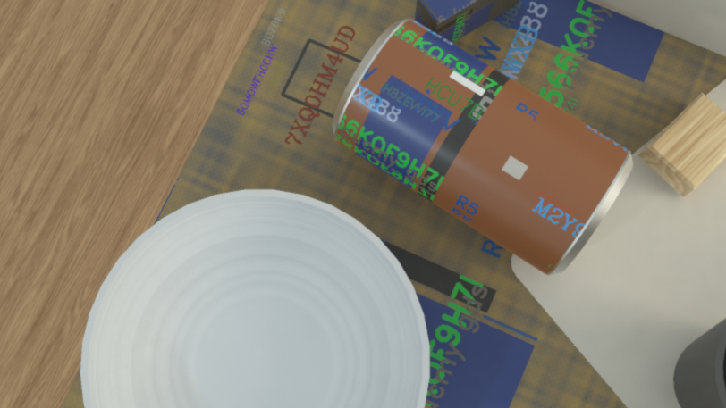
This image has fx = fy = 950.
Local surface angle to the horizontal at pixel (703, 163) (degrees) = 0 deg
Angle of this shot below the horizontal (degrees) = 77 deg
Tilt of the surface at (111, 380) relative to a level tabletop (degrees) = 57 deg
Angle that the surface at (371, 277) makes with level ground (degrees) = 55 deg
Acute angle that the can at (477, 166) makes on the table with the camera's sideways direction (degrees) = 33 deg
